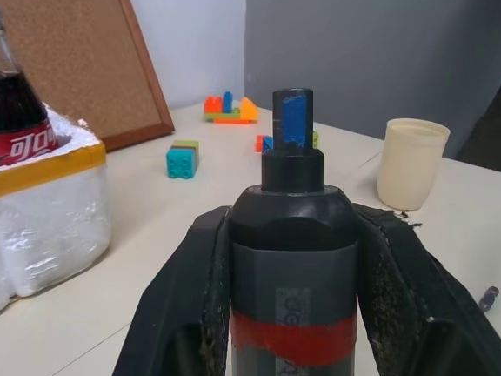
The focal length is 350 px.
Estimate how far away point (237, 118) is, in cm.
76.4
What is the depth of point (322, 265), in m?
0.078
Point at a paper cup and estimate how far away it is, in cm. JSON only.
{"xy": [414, 142], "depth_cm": 38.8}
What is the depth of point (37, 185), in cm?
23.6
